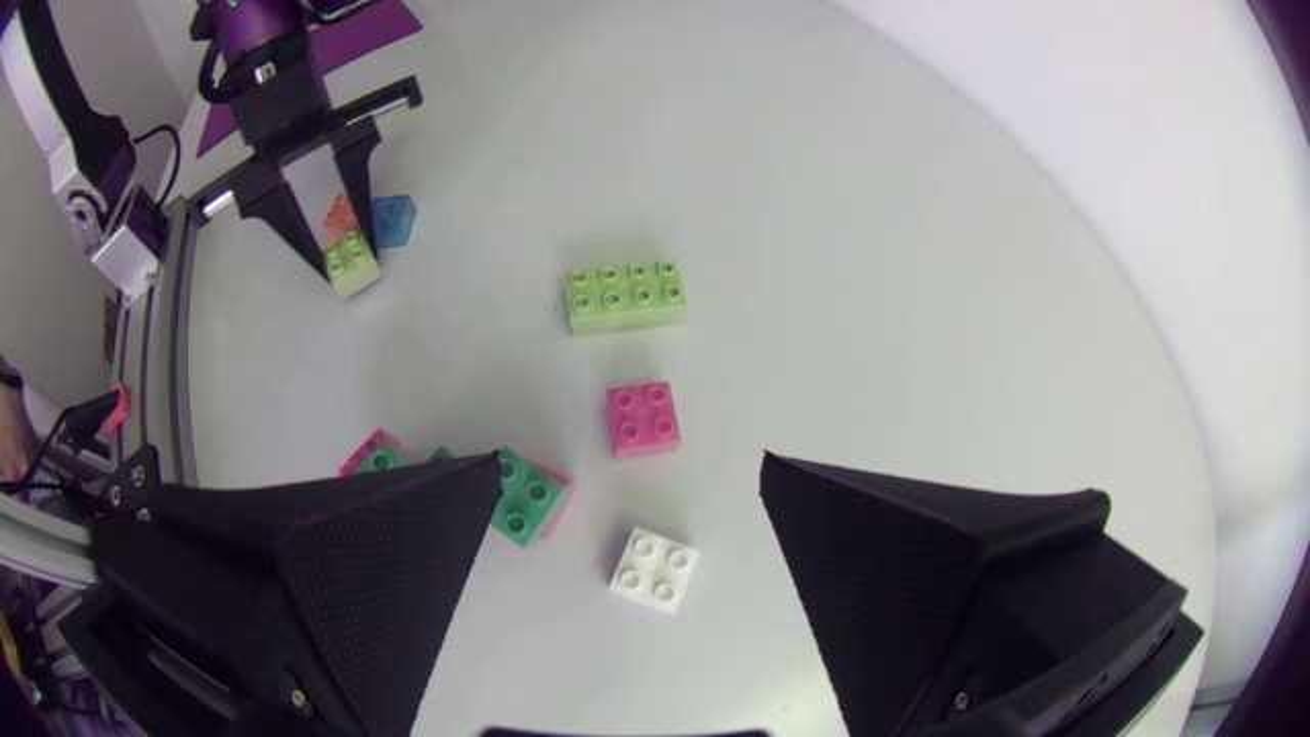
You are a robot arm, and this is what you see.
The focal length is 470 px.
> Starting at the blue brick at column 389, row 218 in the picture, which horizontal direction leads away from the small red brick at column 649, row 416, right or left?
Left.
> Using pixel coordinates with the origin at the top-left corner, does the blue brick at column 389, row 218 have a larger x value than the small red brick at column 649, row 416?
No.
